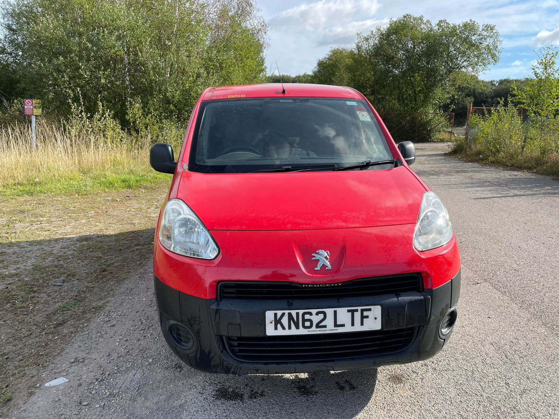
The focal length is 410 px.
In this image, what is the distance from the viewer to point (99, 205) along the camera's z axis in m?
6.98

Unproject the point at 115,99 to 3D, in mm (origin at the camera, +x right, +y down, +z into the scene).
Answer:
(-5538, -3723, 13703)

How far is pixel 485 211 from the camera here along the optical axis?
631cm

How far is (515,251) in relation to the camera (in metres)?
4.48

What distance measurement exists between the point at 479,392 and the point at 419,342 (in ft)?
1.89

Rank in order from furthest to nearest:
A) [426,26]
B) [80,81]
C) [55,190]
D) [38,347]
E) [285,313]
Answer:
1. [426,26]
2. [80,81]
3. [55,190]
4. [38,347]
5. [285,313]

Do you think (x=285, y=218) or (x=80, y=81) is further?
(x=80, y=81)

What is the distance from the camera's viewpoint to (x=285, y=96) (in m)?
3.33

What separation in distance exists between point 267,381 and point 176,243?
0.96 metres

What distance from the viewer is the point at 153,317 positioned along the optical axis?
3088 mm

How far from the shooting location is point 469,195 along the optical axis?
7.62m

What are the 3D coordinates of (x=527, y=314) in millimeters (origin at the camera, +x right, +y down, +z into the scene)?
(1889, 797, 3096)

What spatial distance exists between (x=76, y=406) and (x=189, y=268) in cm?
98

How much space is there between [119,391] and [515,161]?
39.0 feet

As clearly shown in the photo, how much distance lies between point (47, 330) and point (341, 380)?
2101mm

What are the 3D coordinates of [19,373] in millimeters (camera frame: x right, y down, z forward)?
(-1543, 972, 2410)

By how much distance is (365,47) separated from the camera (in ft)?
99.0

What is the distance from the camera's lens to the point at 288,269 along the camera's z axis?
6.10ft

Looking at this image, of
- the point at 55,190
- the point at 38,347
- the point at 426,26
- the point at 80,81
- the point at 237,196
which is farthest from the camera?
the point at 426,26

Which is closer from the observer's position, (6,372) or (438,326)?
(438,326)

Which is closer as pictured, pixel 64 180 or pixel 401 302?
pixel 401 302

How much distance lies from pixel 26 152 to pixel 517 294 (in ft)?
32.4

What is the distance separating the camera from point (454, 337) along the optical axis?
2771mm
